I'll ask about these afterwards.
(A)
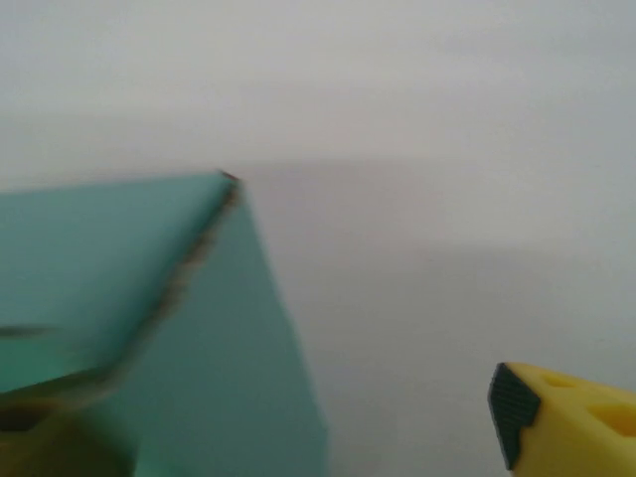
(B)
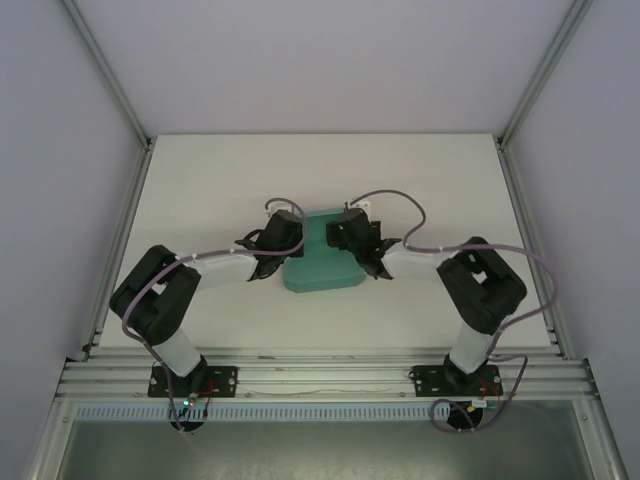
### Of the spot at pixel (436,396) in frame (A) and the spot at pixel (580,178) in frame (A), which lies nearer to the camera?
the spot at pixel (436,396) in frame (A)

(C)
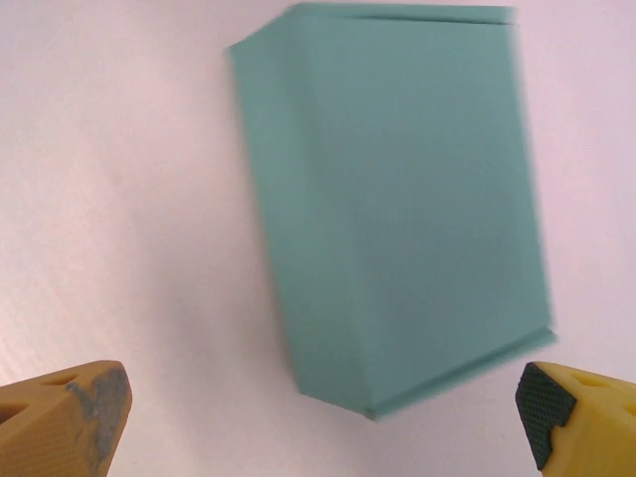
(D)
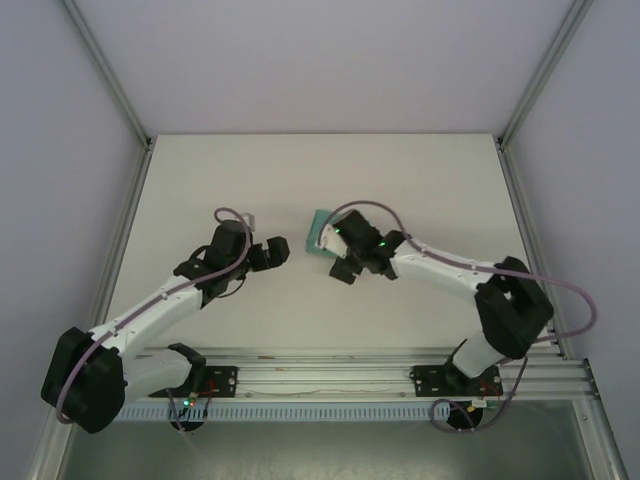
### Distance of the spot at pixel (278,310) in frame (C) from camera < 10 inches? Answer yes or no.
yes

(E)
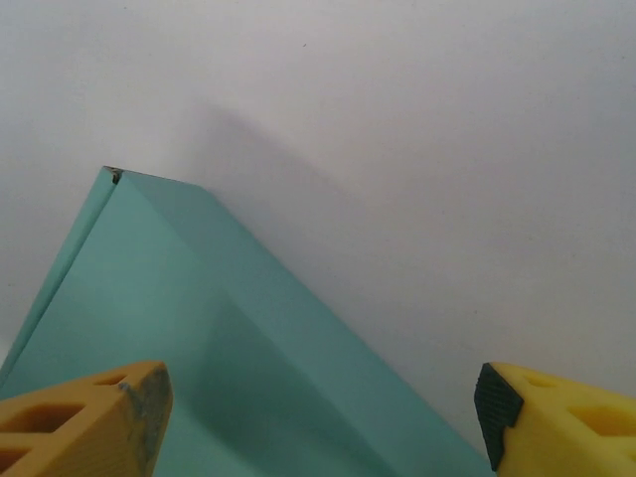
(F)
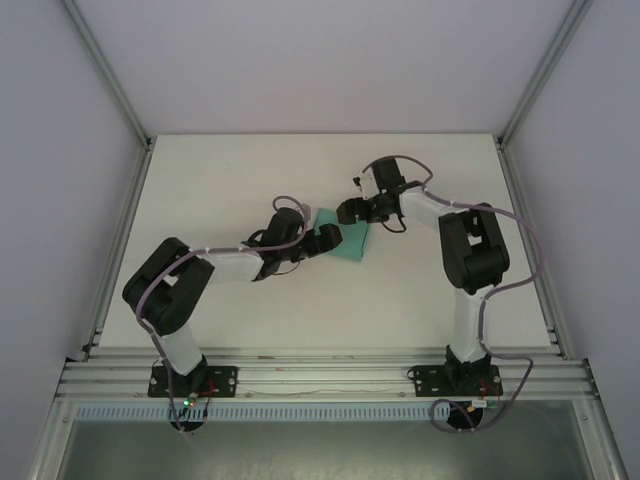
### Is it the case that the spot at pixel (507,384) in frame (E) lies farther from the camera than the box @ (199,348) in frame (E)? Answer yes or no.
no

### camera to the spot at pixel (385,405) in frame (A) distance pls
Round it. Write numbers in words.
six inches

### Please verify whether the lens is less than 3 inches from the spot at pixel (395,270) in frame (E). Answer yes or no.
no

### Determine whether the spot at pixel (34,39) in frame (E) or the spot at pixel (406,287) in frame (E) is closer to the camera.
the spot at pixel (406,287) in frame (E)

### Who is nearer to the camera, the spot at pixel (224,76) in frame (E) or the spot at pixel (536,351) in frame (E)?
the spot at pixel (536,351) in frame (E)

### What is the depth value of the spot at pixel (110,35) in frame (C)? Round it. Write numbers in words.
six inches

